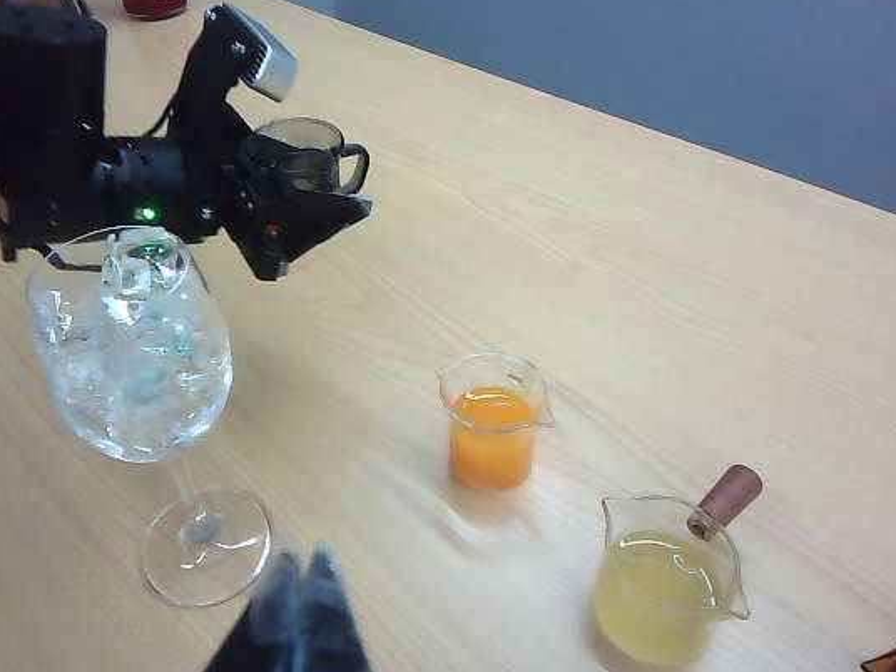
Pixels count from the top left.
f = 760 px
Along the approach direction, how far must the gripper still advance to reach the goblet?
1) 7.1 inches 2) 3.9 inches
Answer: 1
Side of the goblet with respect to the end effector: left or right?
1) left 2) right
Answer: 1
